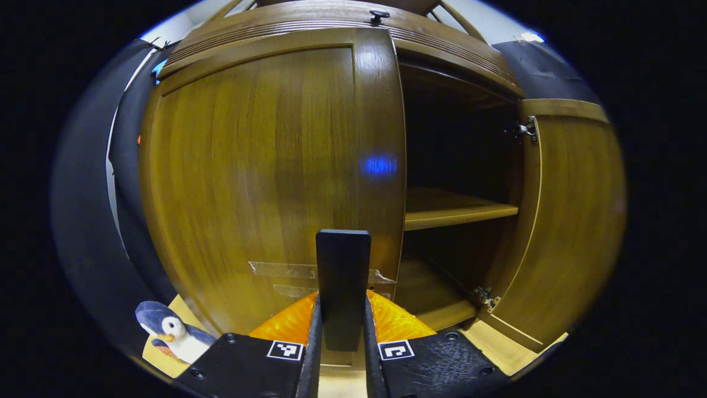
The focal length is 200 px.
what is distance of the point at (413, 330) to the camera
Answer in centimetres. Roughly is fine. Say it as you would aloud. Eight centimetres.
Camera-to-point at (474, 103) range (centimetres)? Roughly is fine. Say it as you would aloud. Twenty-four centimetres.
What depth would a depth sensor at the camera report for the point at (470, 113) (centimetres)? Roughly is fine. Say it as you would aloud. Thirty centimetres.
